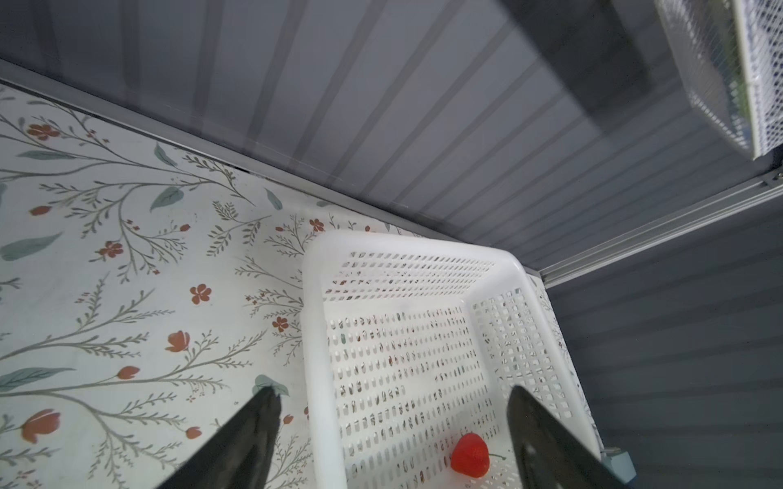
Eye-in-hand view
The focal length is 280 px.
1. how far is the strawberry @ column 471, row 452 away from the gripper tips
~288 millimetres
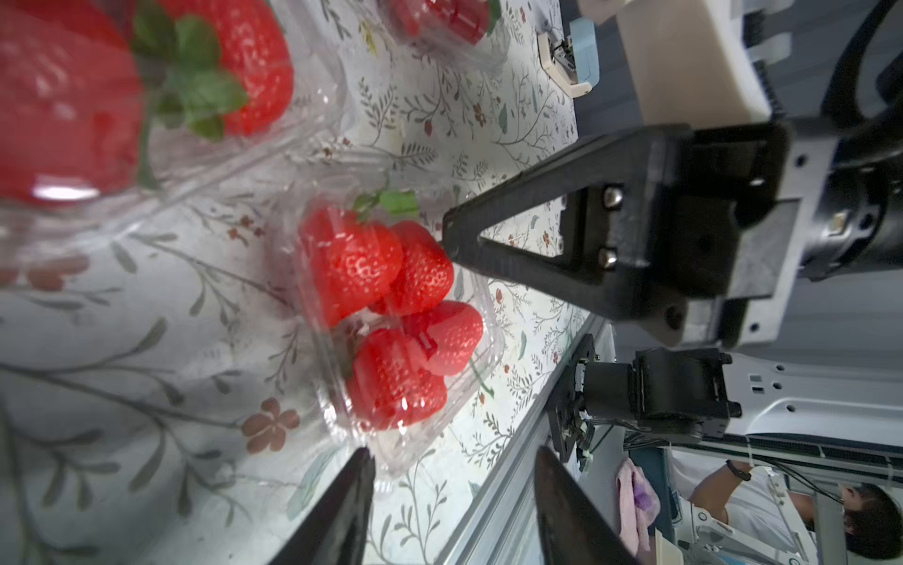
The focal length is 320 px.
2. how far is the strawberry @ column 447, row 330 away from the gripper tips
~54 millimetres
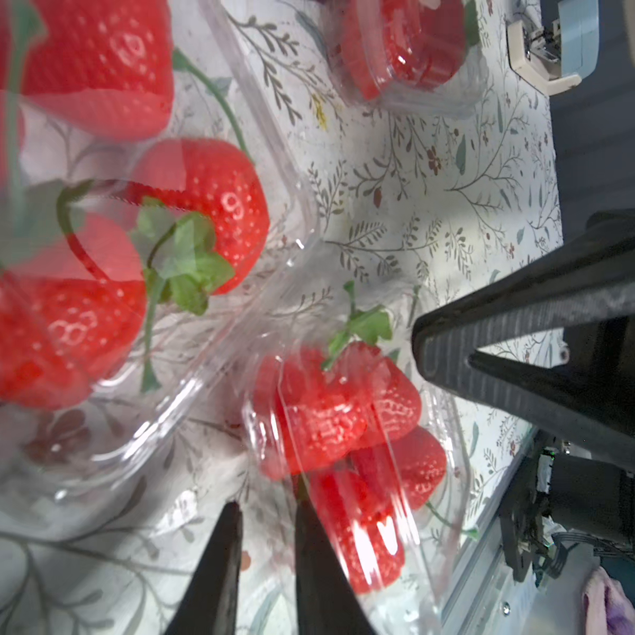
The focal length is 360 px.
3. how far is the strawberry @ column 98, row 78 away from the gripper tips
~105 millimetres
